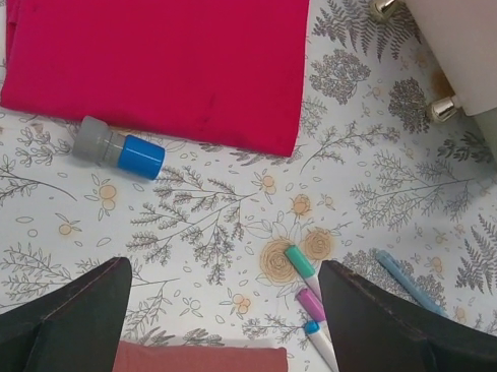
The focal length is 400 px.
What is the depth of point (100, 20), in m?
0.310
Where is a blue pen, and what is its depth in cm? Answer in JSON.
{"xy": [383, 257], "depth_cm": 38.2}
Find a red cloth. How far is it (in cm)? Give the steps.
Location: (182, 54)
Endpoints: (7, 47), (303, 64)
Apparent size = √((303 − 7)² + (64 − 47)²) = 296 px
True size ≈ 24.4 cm
Depth = focal length × true size / apparent size = 400 × 24.4 / 296 = 33.0 cm
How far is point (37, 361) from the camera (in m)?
0.080
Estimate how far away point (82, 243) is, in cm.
30.1
